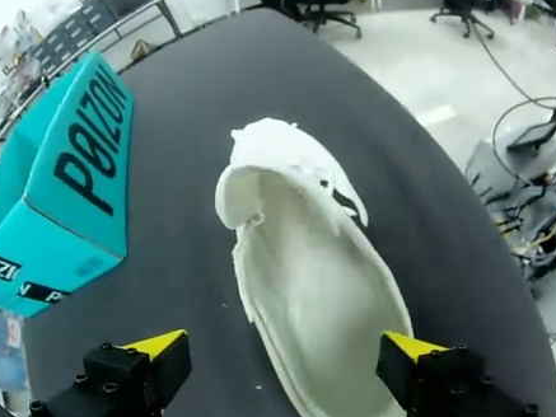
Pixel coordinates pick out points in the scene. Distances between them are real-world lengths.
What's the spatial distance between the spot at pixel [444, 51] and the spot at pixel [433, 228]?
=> Approximately 2.22m.
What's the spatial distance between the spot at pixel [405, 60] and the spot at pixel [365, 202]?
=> Approximately 1.89m.
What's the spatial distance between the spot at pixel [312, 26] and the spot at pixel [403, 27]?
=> Approximately 0.84m.
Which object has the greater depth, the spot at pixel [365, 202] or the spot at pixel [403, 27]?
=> The spot at pixel [403, 27].
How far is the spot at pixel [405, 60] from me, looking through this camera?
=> Approximately 1.57m.
